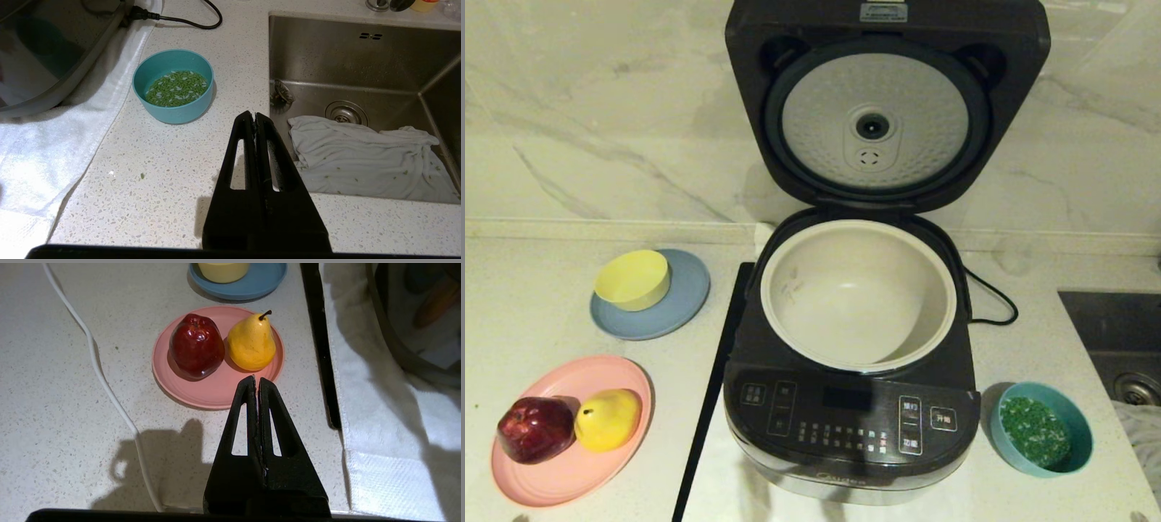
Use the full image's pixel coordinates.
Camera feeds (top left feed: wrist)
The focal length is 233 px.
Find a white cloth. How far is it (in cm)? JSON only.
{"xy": [367, 158], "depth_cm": 56.1}
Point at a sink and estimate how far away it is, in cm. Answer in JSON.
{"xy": [360, 68], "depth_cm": 60.1}
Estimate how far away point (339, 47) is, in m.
0.554
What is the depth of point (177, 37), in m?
0.439
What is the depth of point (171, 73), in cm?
37.5
